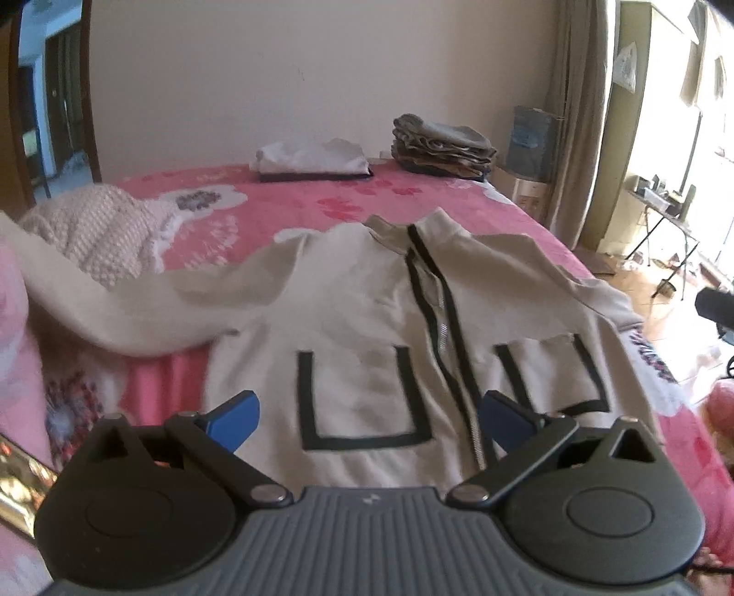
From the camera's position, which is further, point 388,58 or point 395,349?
point 388,58

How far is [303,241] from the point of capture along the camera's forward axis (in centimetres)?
45.2

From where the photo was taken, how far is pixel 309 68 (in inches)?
52.91

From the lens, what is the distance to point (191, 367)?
327mm

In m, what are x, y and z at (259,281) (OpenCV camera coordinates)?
(-0.136, -0.040, 0.414)

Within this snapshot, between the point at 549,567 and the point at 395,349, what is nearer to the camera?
the point at 549,567

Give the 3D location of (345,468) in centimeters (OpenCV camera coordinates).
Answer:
(-1.9, 12.8, 26.0)

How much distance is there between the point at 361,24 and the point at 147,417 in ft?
5.87

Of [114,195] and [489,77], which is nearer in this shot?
[114,195]

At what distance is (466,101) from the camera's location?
1.53 m

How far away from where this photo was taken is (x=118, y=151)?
138.8cm

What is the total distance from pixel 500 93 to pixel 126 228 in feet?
6.14

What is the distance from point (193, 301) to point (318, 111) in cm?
149.5

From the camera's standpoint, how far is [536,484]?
0.06 meters

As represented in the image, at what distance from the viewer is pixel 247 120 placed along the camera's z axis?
4.805 ft

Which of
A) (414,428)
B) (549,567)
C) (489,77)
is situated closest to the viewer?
(549,567)

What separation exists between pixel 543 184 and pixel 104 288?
192.3cm

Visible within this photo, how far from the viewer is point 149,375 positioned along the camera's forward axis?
1.018 ft

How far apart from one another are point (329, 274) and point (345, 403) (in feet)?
0.64

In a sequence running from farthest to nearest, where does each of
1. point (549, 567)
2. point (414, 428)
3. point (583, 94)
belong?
point (583, 94) > point (414, 428) > point (549, 567)

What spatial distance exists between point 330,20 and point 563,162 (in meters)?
1.39

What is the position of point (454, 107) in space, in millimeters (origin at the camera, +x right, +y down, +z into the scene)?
(460, -1094, 1552)

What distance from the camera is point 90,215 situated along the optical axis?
37.3cm
